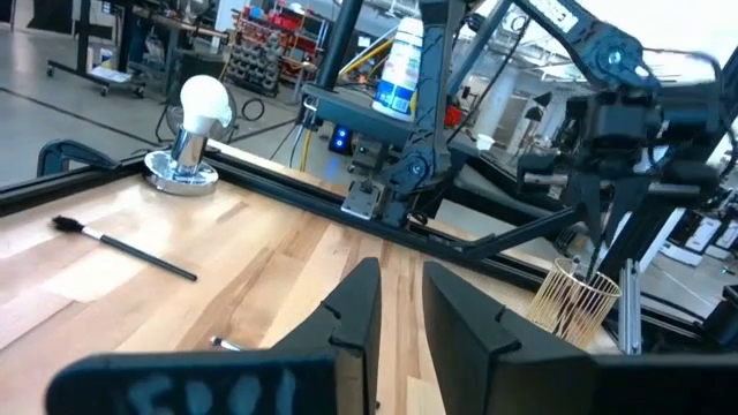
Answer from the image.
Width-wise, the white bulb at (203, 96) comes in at 2.3 inches.
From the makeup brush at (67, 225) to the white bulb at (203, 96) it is 8.5 inches.
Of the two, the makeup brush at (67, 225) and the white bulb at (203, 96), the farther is the white bulb.
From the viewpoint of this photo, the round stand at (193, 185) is 19.8 inches away.
